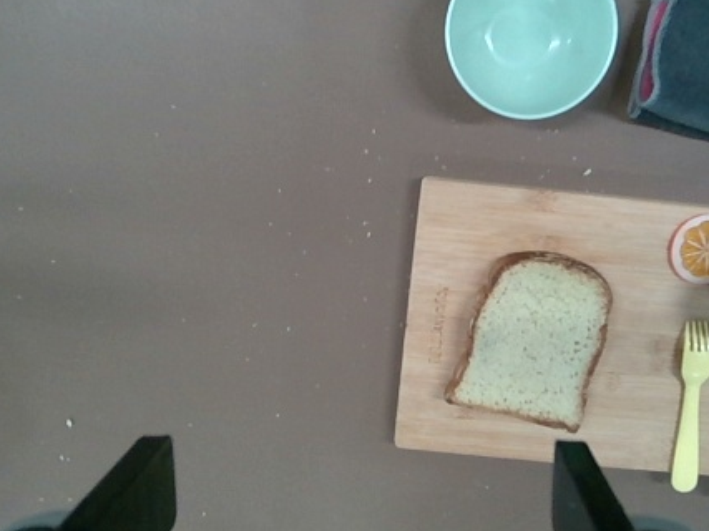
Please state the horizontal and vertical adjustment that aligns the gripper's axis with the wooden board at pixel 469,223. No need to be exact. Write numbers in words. Right six centimetres, then up two centimetres
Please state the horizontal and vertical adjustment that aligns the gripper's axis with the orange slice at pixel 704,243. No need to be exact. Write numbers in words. Right twenty-five centimetres, then up zero centimetres
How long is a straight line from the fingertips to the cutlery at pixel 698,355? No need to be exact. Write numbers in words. Forty-four centimetres
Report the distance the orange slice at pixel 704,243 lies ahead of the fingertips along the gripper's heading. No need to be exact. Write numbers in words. Thirty-five centimetres
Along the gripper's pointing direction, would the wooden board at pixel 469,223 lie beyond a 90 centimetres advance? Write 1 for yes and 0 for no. 0
